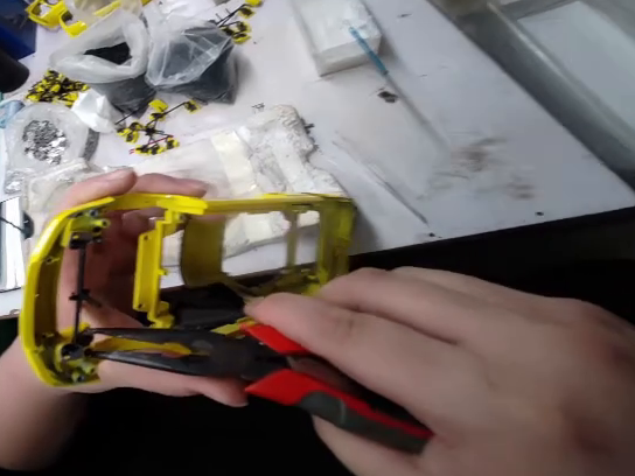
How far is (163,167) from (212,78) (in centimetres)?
14.8

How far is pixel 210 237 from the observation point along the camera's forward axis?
9.49 inches

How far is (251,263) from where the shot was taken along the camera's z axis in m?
0.362

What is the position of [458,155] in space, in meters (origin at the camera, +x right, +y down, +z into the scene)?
(0.114, -0.096, 0.381)

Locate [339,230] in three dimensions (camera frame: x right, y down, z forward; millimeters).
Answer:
(15, -8, 319)

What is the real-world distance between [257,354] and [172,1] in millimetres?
638

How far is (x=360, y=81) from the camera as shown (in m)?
0.398

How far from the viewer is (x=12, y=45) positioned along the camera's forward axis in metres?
0.429

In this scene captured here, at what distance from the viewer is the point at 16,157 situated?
0.387 m

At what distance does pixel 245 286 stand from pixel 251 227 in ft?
0.359

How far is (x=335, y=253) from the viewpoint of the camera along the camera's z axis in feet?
1.059

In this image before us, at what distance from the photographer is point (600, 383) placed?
0.139 m

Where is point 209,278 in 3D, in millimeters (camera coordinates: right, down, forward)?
(-67, 38, 250)

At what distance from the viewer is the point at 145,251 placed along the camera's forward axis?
16.5cm

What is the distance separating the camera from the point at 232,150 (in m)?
0.379
